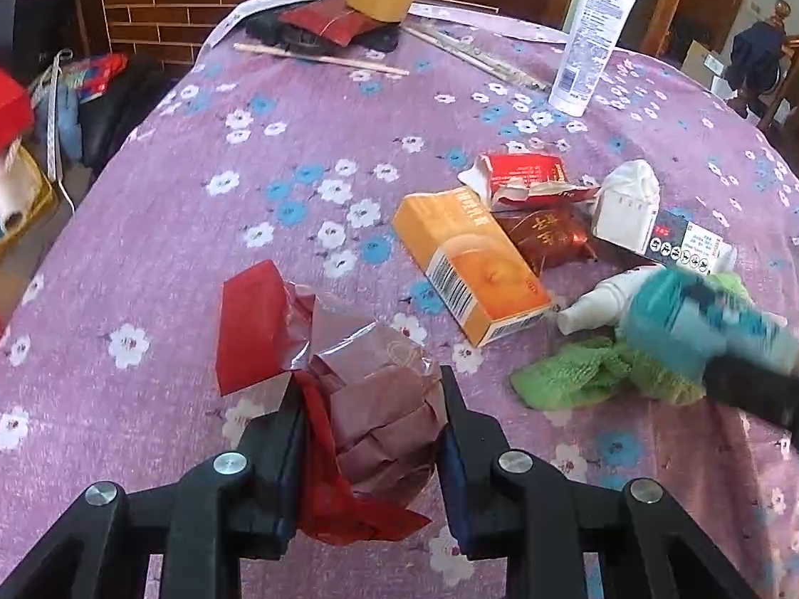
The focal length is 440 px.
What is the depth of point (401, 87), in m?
0.416
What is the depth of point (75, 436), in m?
0.166
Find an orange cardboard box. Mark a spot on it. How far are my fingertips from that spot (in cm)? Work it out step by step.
Where the fingertips would meet: pixel (372, 380), depth ≈ 13.1 cm
Orange cardboard box: pixel (465, 252), depth ≈ 24.5 cm
Ahead = object depth - fingertip depth = 24.5 - 13.1 = 11.4 cm
Right of the fingertips ≈ 5.2 cm
Down from the fingertips ≈ -4.2 cm
Distance = √(ahead² + right² + down²) = √(11.4² + 5.2² + (-4.2)²) = 13.2 cm
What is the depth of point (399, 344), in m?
0.104
